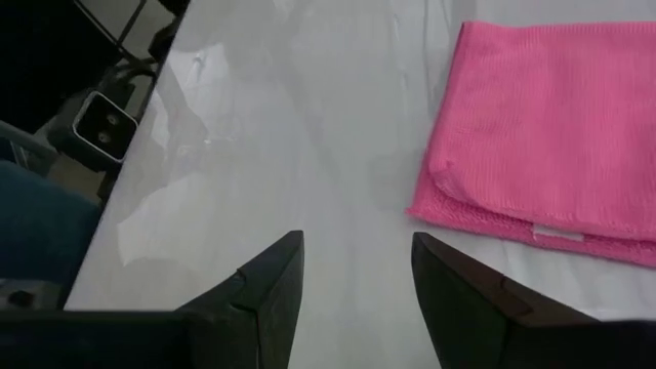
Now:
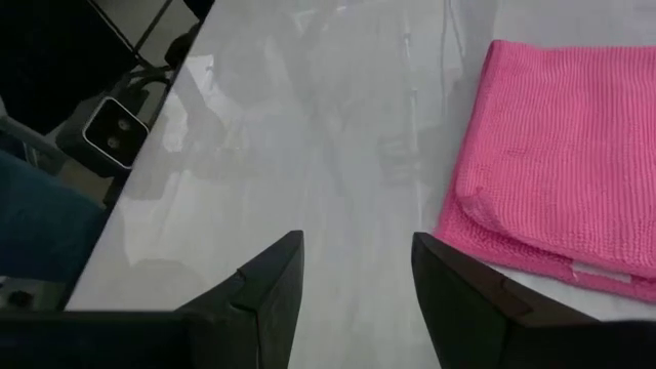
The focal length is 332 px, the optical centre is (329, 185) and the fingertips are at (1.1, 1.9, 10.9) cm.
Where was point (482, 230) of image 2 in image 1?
[453, 202]
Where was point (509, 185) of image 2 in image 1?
[478, 158]
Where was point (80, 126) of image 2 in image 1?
[70, 121]
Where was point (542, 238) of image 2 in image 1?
[506, 205]
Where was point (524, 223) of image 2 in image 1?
[490, 193]
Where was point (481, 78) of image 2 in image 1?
[453, 58]
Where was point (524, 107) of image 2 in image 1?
[493, 84]
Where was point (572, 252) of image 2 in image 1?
[532, 216]
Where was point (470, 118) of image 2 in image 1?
[444, 97]
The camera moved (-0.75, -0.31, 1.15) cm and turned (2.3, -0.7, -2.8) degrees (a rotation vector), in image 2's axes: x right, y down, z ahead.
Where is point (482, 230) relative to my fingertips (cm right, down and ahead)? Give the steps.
Same point in image 1: (453, 202)
Lens distortion: small
Without the rotation = (453, 202) rotated by (-2.3, 0.7, 2.8) degrees = (457, 222)
Parallax in x = 457 − 482 = -25 px
Pixels from centre = 457 − 329 = 128 px
Depth = (focal length × move right − pixels from centre × move ahead) / parallax = (332 × (-0.75) − 128 × 1.15) / (-25) = (-249 − 147.2) / (-25) = -396.2 / (-25) = 15.8 cm
Right of the camera = (x − centre x) × depth / focal length = (482 − 329) × 15.8 / 332 = 7.3 cm
Down from the camera = (y − centre y) × depth / focal length = (230 − 185) × 15.8 / 332 = 2.1 cm
From the fingertips = (right, down, depth) − fingertips = (7.3, 2.1, 15.8) − (1.1, 1.9, 10.9) = (6.2, 0.2, 4.9) cm
Between the fingers? no
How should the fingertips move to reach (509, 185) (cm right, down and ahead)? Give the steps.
Same point in image 1: (478, 158)
Lens distortion: small
Without the rotation = (478, 158) rotated by (-2.3, 0.7, 2.8) degrees = (483, 179)
Parallax in x = 483 − 509 = -26 px
Pixels from centre = 483 − 329 = 154 px
Depth = (focal length × move right − pixels from centre × move ahead) / parallax = (332 × (-0.75) − 154 × 1.15) / (-26) = (-249 − 177.1) / (-26) = -426.1 / (-26) = 16.4 cm
Right of the camera = (x − centre x) × depth / focal length = (509 − 329) × 16.4 / 332 = 8.9 cm
Down from the camera = (y − centre y) × depth / focal length = (185 − 185) × 16.4 / 332 = 0.0 cm
From the fingertips = (right, down, depth) − fingertips = (8.9, 0.0, 16.4) − (1.1, 1.9, 10.9) = (7.8, -1.9, 5.5) cm
Between the fingers? no
